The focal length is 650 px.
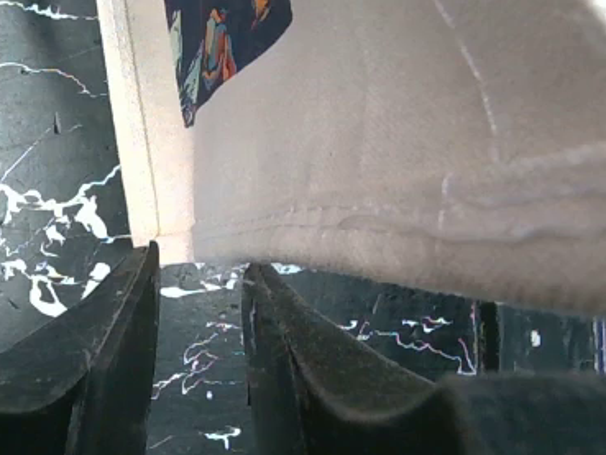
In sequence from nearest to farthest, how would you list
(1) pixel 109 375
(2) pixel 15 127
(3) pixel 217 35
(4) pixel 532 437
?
(4) pixel 532 437, (1) pixel 109 375, (3) pixel 217 35, (2) pixel 15 127

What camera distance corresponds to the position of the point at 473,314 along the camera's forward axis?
343mm

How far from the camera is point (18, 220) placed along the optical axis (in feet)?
0.847

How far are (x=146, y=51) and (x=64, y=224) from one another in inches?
3.25

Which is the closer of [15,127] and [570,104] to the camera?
[570,104]

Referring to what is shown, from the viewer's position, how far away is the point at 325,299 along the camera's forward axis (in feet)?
1.022

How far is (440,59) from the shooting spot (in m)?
0.075

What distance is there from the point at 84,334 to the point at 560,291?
0.064 meters

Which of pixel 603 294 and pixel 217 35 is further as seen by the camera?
pixel 217 35

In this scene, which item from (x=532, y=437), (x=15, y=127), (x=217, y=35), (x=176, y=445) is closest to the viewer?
(x=532, y=437)

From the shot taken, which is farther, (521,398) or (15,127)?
(15,127)

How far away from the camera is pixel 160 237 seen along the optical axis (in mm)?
276

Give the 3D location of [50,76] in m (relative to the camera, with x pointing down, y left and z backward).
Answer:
(-0.065, 0.109, -0.263)

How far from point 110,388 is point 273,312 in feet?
0.111

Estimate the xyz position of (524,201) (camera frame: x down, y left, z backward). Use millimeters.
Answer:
(-3, -21, -64)

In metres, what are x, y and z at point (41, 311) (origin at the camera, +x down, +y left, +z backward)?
(0.036, 0.110, -0.262)

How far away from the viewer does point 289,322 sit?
0.332ft

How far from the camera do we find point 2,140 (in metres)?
0.256

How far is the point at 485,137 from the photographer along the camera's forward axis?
70mm

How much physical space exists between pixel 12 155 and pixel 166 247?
0.077 m

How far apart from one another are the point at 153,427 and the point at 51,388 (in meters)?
0.223

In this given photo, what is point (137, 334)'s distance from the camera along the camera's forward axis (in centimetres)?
10.6

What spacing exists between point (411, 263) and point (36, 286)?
0.220m
